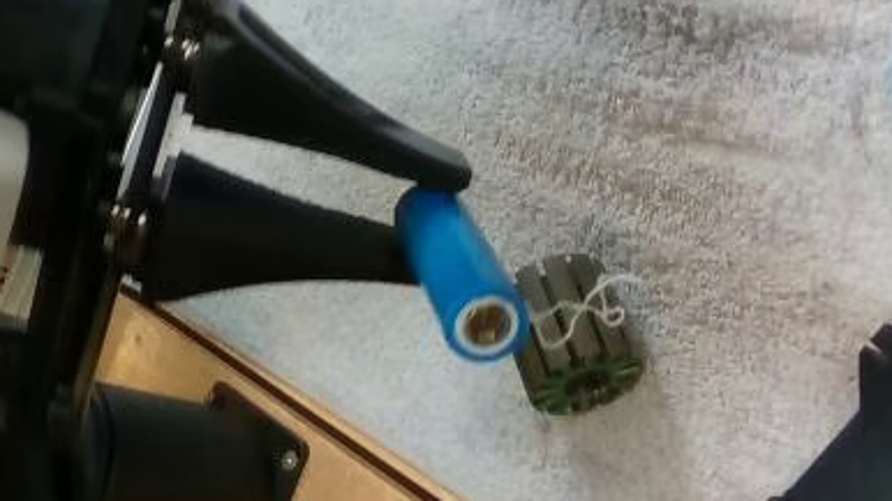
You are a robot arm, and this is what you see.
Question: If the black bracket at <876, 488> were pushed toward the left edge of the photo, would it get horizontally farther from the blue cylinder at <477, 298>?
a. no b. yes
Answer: a.

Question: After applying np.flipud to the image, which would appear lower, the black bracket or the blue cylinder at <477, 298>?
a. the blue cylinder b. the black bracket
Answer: a.

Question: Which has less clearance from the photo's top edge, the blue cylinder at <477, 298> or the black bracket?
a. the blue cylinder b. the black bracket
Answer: a.

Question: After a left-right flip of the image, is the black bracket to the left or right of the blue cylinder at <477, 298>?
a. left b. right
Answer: a.

